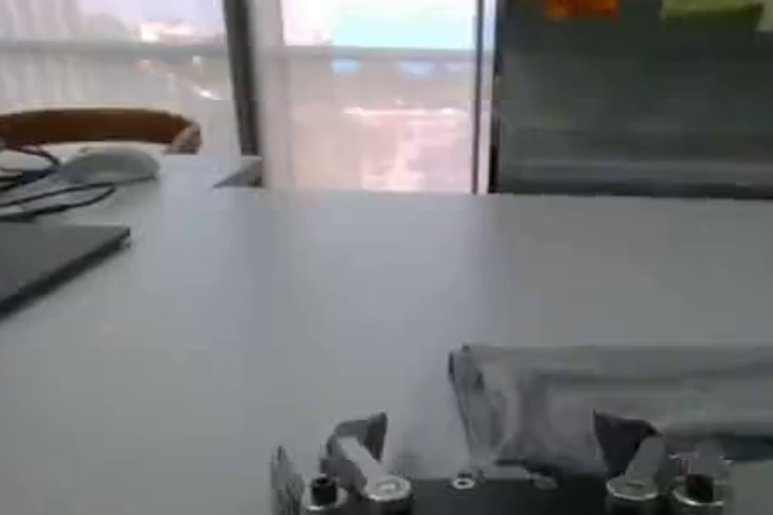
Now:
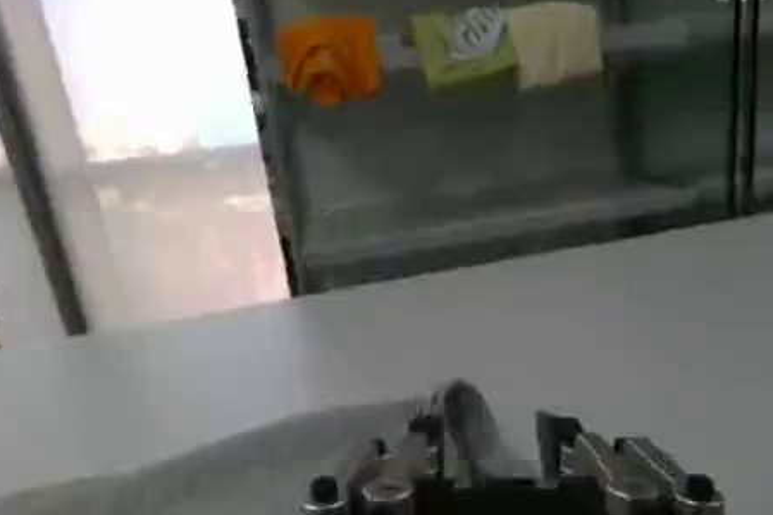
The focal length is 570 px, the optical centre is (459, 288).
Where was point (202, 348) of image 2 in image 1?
[490, 220]
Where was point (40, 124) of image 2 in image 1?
[258, 1]
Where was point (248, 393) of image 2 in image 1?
[568, 264]
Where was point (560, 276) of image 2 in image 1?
out of view
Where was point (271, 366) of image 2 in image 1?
[573, 246]
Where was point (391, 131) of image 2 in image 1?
[590, 59]
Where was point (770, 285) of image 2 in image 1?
out of view
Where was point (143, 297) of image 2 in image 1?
[315, 181]
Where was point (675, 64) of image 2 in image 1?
out of view
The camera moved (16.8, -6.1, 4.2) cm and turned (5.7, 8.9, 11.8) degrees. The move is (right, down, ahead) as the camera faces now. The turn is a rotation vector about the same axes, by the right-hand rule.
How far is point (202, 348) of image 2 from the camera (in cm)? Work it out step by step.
In image 1: (490, 220)
Lens distortion: small
Corrected for the turn = (490, 220) rotated by (-5.7, -8.9, -11.8) degrees = (393, 281)
Disparity in x = 393 - 202 = 191 px
Pixels from centre = 393 - 459 = -66 px
Depth = (focal length * move right - pixels from centre * move ahead) / disparity = (570 * 16.8 - (-66) * 4.2) / 191 = (9576 - (-277.2)) / 191 = 9853.2 / 191 = 51.6 cm
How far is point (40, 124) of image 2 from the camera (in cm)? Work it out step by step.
In image 1: (258, 1)
Lens distortion: small
Corrected for the turn = (258, 1) rotated by (-5.7, -8.9, -11.8) degrees = (111, 107)
Disparity in x = 111 - 40 = 71 px
Pixels from centre = 111 - 459 = -348 px
Depth = (focal length * move right - pixels from centre * move ahead) / disparity = (570 * 16.8 - (-348) * 4.2) / 71 = (9576 - (-1461.6)) / 71 = 11037.6 / 71 = 155.5 cm
